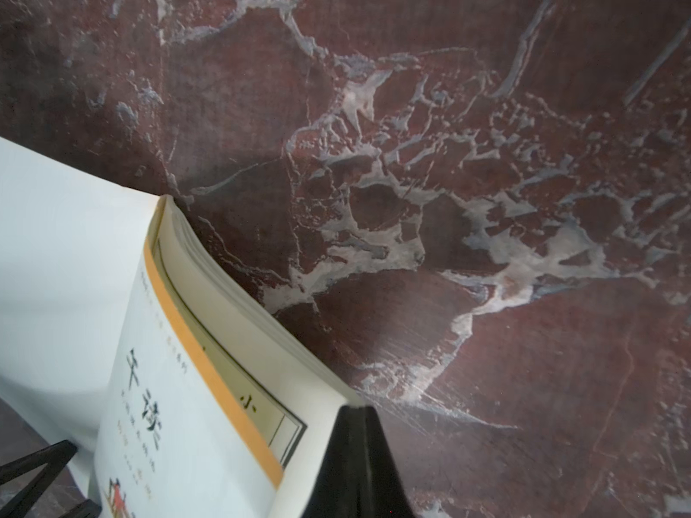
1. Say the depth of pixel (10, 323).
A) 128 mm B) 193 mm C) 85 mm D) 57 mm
B
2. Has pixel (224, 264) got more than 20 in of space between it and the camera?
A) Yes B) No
B
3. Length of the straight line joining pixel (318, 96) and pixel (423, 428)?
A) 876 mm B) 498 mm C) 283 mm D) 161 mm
D
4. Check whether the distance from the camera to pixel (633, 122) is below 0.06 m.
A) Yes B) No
B
